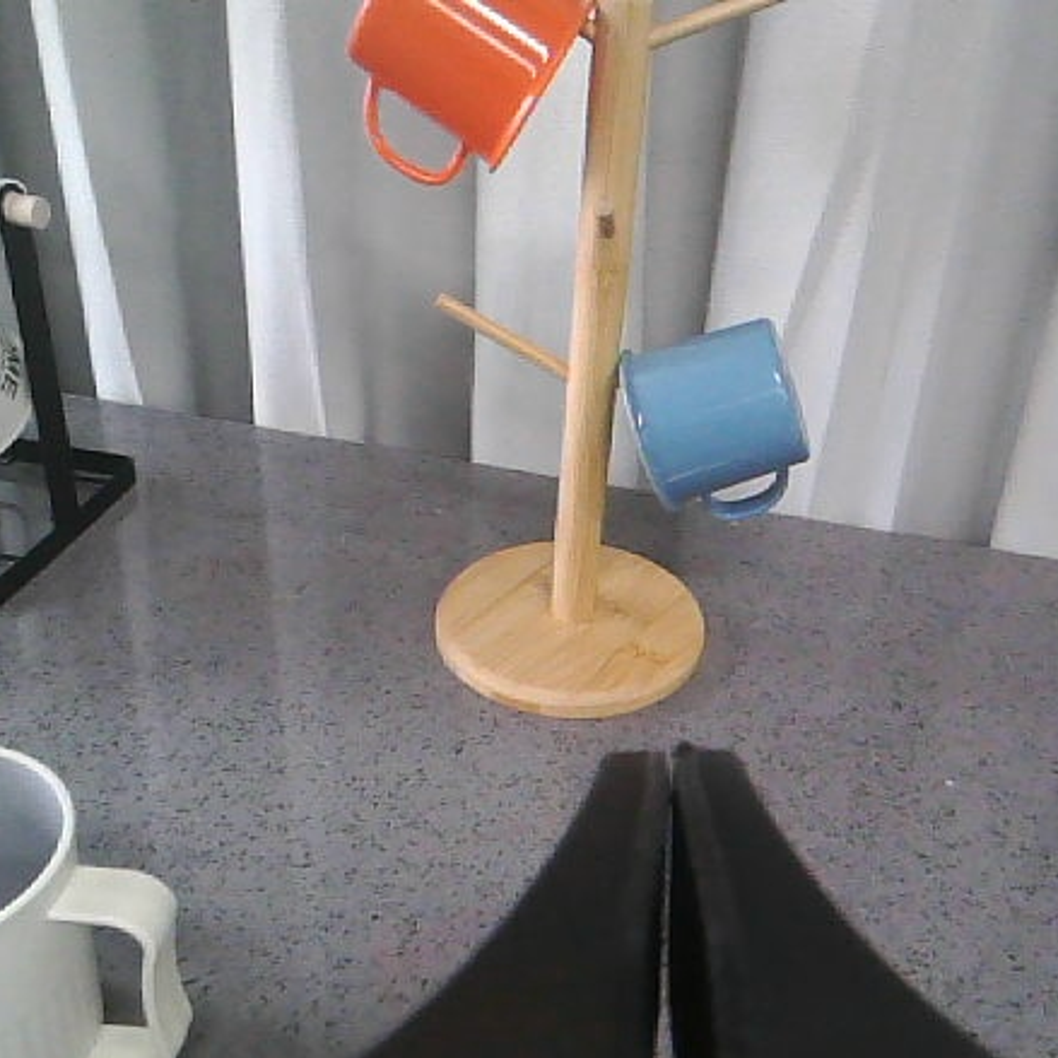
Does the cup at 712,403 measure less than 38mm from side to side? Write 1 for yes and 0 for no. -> 0
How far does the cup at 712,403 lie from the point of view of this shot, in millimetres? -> Around 491mm.
